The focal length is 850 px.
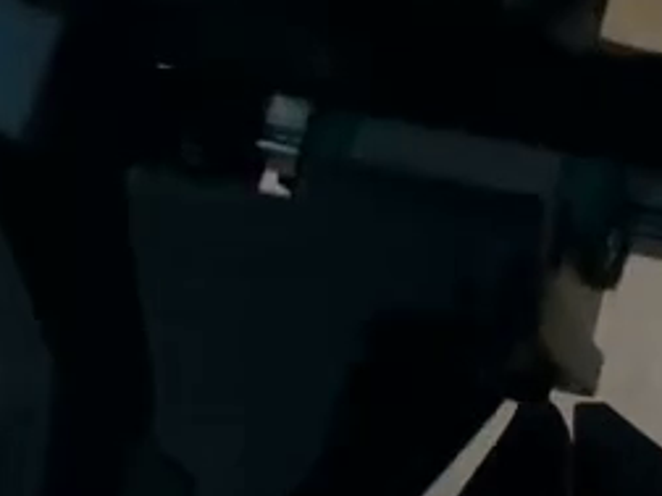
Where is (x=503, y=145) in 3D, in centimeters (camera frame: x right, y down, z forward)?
(1.4, -0.8, 6.8)

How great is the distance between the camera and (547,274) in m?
0.065

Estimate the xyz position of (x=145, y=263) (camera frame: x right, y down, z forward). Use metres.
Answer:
(-0.015, 0.001, 0.077)

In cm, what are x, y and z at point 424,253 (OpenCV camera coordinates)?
(0.8, 0.0, 6.8)

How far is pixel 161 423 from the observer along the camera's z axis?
0.079m

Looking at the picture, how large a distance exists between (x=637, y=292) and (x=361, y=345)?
0.532 feet

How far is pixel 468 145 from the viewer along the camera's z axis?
0.069m

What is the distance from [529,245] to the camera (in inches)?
2.58

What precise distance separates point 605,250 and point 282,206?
1.07 inches

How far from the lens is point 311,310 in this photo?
0.239 feet

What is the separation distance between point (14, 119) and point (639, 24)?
284mm

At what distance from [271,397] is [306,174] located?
0.019 metres

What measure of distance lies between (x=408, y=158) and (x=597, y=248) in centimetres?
1.7

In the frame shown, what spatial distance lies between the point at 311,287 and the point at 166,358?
15mm

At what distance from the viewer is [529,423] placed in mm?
92

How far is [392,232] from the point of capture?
70 mm

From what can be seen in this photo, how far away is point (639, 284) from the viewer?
0.706 feet

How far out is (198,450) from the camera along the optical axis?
78 millimetres
